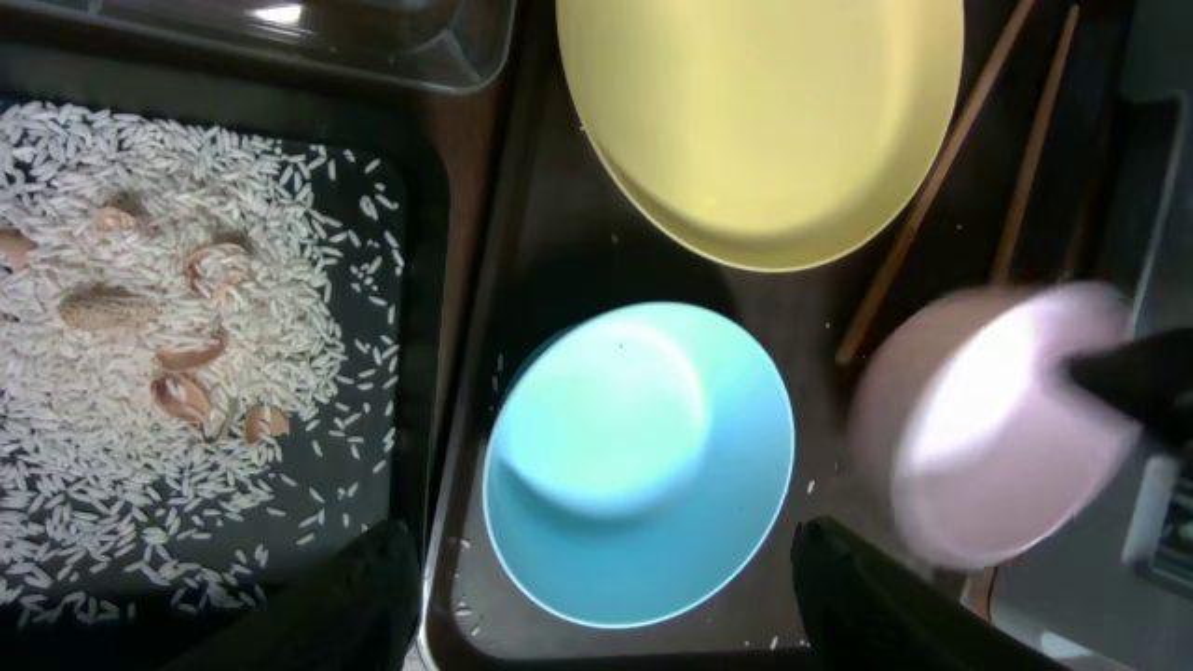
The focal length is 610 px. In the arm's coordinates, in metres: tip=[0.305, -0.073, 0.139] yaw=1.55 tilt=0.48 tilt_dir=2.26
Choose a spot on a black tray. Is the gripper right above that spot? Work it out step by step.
Black tray: pixel (94, 81)
Where the gripper would land: (457, 371)
Offset right in the image ≈ -0.103 m
Offset up in the image ≈ 0.094 m
Image right, in the arm's axes = (cos(yaw), sin(yaw)) = (cos(1.55), sin(1.55)) = (0.021, 1.000)
Image up, in the arm's axes = (-sin(yaw), cos(yaw)) = (-1.000, 0.021)
Move = offset right × image right + offset up × image up = -0.103 × (0.021, 1.000) + 0.094 × (-1.000, 0.021) = (-0.096, -0.101) m
New position = tip + move = (0.305, -0.073) + (-0.096, -0.101) = (0.209, -0.174) m
Length of the move = √((-0.096)² + (-0.101)²) = 0.139 m
Lined up (within 0.02 m)? 0.139 ≥ 0.02, so no
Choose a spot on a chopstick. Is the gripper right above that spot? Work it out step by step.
Chopstick: pixel (880, 286)
Where the gripper would land: (457, 371)
Offset right in the image ≈ 0.200 m
Offset up in the image ≈ 0.030 m
Image right, in the arm's axes = (cos(yaw), sin(yaw)) = (cos(1.55), sin(1.55)) = (0.021, 1.000)
Image up, in the arm's axes = (-sin(yaw), cos(yaw)) = (-1.000, 0.021)
Move = offset right × image right + offset up × image up = 0.200 × (0.021, 1.000) + 0.030 × (-1.000, 0.021) = (-0.026, 0.201) m
New position = tip + move = (0.305, -0.073) + (-0.026, 0.201) = (0.279, 0.128) m
Length of the move = √((-0.026)² + 0.201²) = 0.203 m
Lined up (within 0.02 m)? 0.203 ≥ 0.02, so no
